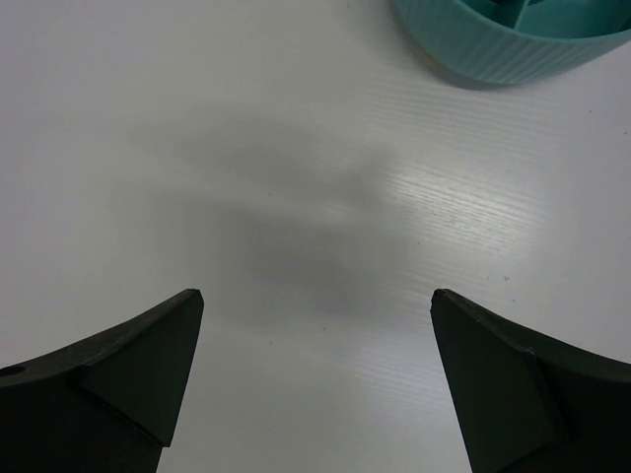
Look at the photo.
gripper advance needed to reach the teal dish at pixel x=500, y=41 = 9.1 cm
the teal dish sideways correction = right by 8.0 cm
